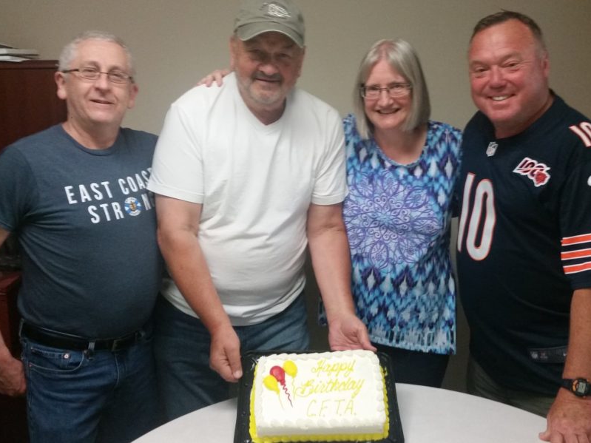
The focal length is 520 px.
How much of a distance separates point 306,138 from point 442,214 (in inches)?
20.2

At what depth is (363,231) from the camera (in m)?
1.74

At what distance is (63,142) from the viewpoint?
1597mm

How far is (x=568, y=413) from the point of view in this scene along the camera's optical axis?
1279 millimetres

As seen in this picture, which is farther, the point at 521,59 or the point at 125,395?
the point at 125,395

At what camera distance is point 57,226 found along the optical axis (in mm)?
1536

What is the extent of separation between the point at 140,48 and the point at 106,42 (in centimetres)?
73

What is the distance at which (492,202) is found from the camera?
1.54 metres

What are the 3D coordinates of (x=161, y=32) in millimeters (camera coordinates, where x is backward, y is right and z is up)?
(-2312, -593, 839)

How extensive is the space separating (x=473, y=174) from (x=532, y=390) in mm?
689

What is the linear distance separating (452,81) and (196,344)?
5.29ft

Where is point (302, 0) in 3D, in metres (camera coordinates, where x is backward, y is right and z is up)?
(-2.29, 0.03, 0.97)

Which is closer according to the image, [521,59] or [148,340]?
[521,59]

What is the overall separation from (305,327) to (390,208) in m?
0.53

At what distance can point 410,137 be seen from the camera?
69.3 inches

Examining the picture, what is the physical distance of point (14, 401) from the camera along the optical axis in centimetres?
210

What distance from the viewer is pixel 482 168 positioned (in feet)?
5.25

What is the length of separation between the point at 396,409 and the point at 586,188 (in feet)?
2.42

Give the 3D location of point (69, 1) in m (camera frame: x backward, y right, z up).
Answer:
(-2.28, -0.99, 0.96)

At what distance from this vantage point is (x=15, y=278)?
1992 millimetres
